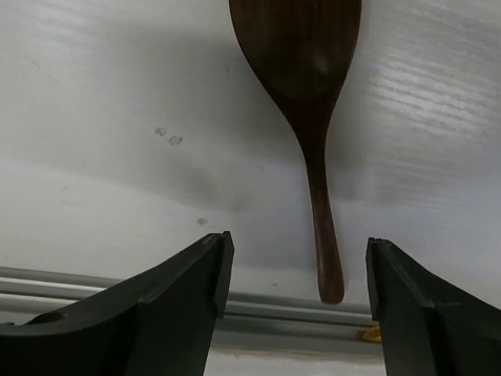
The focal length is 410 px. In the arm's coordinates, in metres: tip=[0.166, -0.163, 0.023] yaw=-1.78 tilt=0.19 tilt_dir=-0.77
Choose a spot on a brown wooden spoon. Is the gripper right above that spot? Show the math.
Brown wooden spoon: at (297, 38)
Spot straight below the gripper: (293, 211)
Error right in the picture ≈ 0.003 m
Error up in the picture ≈ 0.074 m
Picture right, in the arm's axes = (cos(yaw), sin(yaw)) = (cos(-1.78), sin(-1.78)) = (-0.208, -0.978)
Picture up, in the arm's axes = (-sin(yaw), cos(yaw)) = (0.978, -0.208)
Move = error right * picture right + error up * picture up = 0.003 * (-0.208, -0.978) + 0.074 * (0.978, -0.208) = (0.072, -0.018) m
New position = tip + move = (0.166, -0.163) + (0.072, -0.018) = (0.238, -0.181) m
Distance to move = sqrt(0.072^2 + (-0.018)^2) = 0.074 m
Lined up (within 0.02 m)? 0.074 >= 0.02, so no
